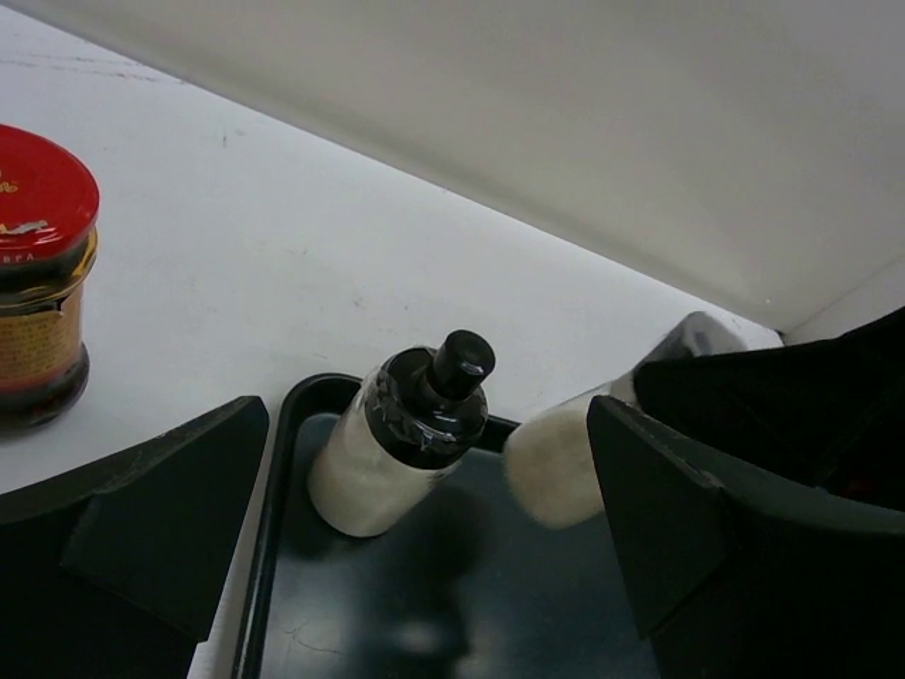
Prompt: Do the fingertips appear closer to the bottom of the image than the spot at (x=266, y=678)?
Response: No.

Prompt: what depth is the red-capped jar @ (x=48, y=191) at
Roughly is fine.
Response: 20cm.

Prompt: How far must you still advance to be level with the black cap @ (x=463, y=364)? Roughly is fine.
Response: 6cm.

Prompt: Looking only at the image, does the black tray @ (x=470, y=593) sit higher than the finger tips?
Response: No.

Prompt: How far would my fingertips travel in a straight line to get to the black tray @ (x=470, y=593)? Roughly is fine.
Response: 23cm.

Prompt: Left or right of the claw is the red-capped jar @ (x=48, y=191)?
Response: Left.

